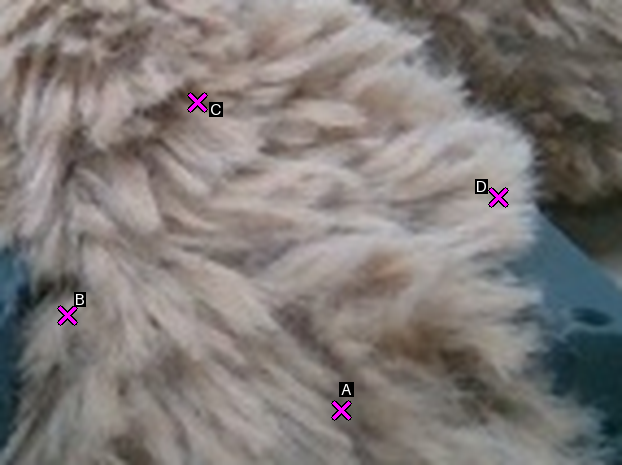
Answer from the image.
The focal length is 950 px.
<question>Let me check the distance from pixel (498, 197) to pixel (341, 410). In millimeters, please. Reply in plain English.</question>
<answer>The distance of pixel (498, 197) from pixel (341, 410) is about 23 mm.</answer>
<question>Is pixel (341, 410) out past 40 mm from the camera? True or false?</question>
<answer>true</answer>
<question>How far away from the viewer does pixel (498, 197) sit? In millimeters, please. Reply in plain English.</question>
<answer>The depth at pixel (498, 197) is 83 mm.</answer>
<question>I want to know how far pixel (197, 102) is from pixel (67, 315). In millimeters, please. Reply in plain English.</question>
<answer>The distance separating pixel (197, 102) and pixel (67, 315) is roughly 21 mm.</answer>
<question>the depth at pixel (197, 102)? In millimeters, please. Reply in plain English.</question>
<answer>Along the camera's viewing axis, pixel (197, 102) is 80 mm out.</answer>
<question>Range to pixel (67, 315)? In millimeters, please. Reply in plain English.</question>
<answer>The distance between the camera and pixel (67, 315) comes out to 73 mm.</answer>
